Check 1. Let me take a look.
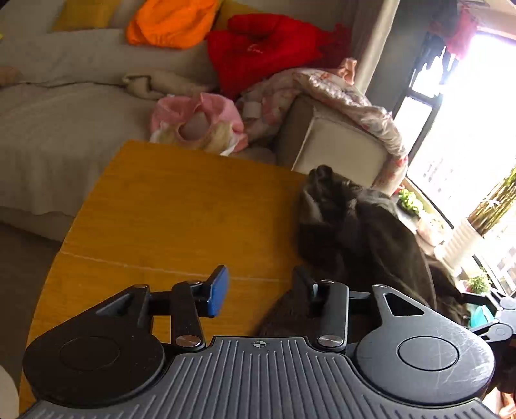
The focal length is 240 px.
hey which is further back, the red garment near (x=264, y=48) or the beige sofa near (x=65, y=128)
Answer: The red garment
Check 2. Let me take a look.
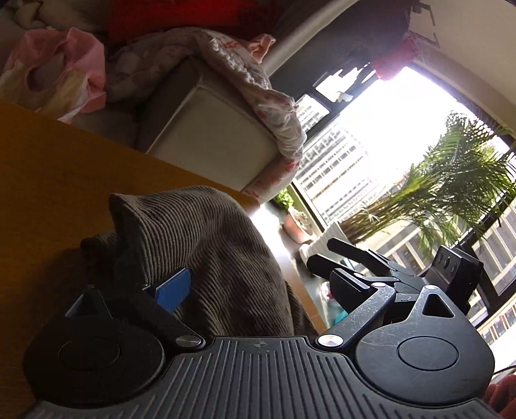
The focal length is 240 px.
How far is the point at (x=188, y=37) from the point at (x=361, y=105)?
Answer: Around 255.6 cm
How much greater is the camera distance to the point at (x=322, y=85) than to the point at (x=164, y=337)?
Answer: Around 268.4 cm
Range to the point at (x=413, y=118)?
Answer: Around 201.0 cm
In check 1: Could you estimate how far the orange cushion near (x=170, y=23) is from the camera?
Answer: Around 72.4 cm
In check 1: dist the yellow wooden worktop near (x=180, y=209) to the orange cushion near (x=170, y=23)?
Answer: Around 94.2 cm
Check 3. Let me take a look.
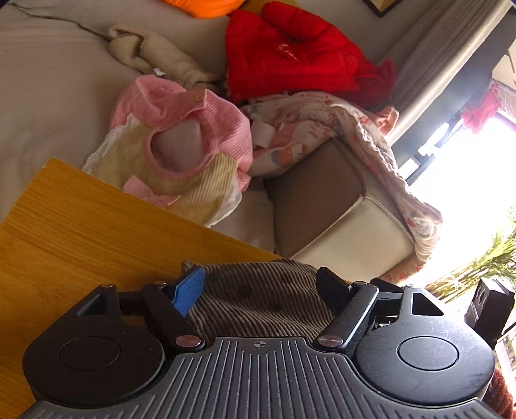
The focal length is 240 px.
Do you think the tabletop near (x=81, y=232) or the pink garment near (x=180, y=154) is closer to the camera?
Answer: The tabletop
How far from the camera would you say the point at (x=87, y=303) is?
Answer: Around 6.9 cm
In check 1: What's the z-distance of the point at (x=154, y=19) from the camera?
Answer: Around 69.8 cm
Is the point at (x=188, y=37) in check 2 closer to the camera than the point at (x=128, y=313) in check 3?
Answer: No
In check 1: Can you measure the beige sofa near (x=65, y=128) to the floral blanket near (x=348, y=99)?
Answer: Around 72.1 cm
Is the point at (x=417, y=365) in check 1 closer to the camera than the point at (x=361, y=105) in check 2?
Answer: Yes
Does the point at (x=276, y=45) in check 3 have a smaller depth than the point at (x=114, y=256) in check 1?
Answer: No
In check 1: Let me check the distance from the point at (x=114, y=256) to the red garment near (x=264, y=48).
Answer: Around 82.3 cm
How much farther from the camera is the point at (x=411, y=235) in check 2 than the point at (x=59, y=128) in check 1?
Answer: 138.2 cm
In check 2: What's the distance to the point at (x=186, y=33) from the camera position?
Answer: Around 43.3 cm
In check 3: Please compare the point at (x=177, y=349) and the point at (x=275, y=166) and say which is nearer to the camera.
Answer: The point at (x=177, y=349)
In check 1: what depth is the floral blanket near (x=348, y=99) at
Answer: Around 45.6 cm
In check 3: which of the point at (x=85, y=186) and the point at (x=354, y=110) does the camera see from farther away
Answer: The point at (x=354, y=110)
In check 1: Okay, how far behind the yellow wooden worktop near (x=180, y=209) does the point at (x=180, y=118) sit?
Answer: Around 23.9 cm
